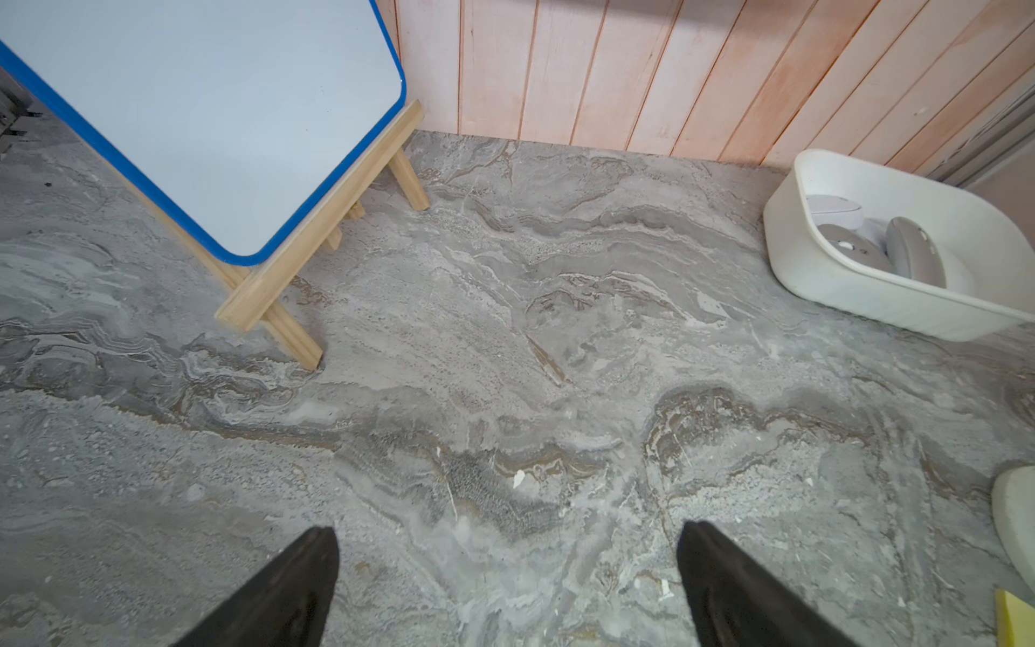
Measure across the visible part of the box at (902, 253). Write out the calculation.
Actual span ≈ 16.2 cm
Endpoints: (882, 321), (925, 178)
Apparent span = √((925 - 882)² + (321 - 178)²) = 149 px
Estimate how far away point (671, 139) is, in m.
0.463
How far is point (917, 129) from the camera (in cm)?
46.2
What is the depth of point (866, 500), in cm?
28.6
